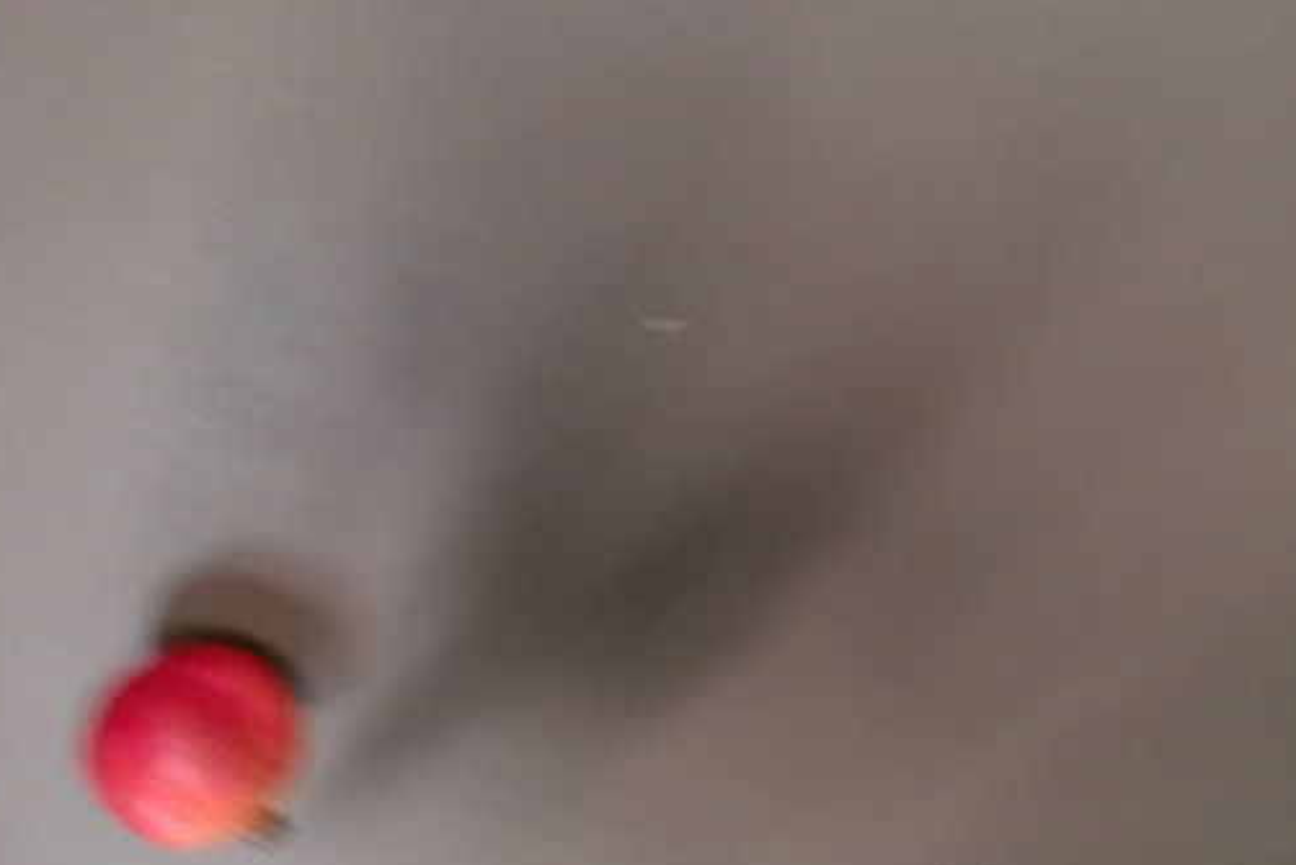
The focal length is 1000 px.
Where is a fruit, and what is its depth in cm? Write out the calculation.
Location: (192, 742)
Endpoints: (191, 636), (191, 848)
Size in the image = 848 - 636 = 212 px
Physical size ~ 8.2 cm
Distance = focal length * physical size / size in the image = 1000 * 8.2 / 212 = 38.7 cm
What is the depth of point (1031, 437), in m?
0.368
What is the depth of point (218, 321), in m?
0.322
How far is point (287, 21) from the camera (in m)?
0.269
